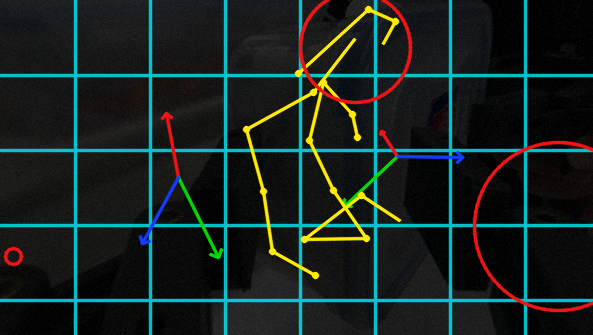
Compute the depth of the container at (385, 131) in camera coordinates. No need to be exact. around 0.11 m
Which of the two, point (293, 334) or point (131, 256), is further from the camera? point (293, 334)
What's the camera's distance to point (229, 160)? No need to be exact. around 0.09 m
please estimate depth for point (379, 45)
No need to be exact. around 0.10 m
